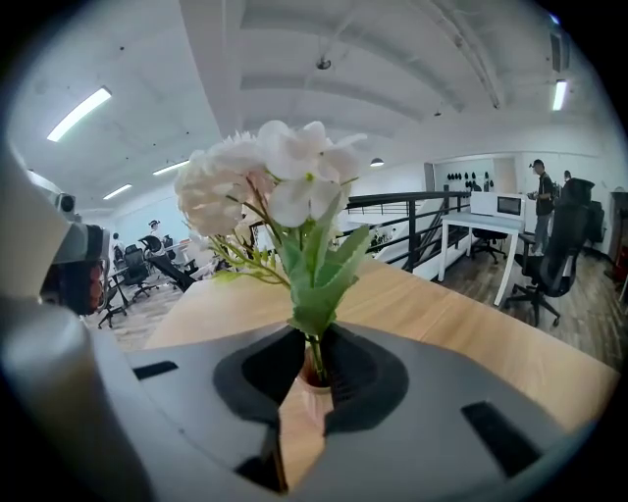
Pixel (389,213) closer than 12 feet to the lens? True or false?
False
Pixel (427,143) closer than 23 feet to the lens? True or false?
True
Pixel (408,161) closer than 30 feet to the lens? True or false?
True
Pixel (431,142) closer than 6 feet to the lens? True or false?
False
